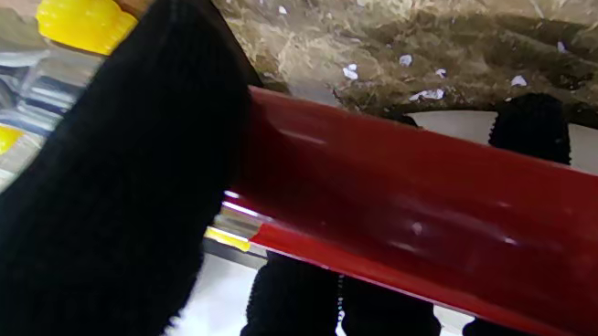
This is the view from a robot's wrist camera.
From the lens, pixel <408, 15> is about 160 mm away.
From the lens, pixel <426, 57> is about 173 mm away.
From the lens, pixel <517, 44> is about 150 mm away.
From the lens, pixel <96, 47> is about 199 mm away.
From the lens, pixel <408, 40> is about 169 mm away.
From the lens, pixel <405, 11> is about 159 mm away.
